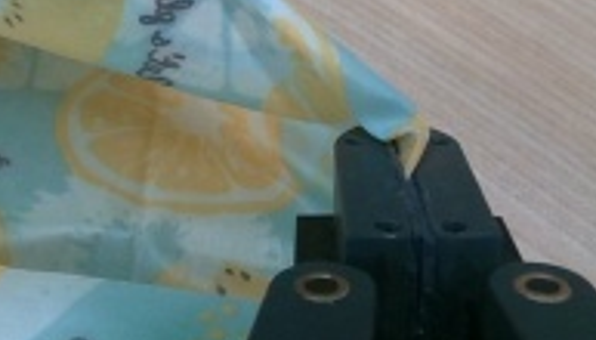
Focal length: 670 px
- the spot at pixel (x=328, y=251) camera range: 3.4 inches
- distance camera to the spot at pixel (x=535, y=258): 5.2 inches
- viewer distance to the spot at pixel (x=461, y=69): 5.8 inches
- the spot at pixel (x=449, y=180) depth (from camera): 3.5 inches
- the spot at pixel (x=535, y=214) depth (from camera): 5.3 inches
- the spot at pixel (x=483, y=174) range from camera: 5.5 inches
- camera-to-spot at pixel (x=486, y=41) distance: 5.9 inches
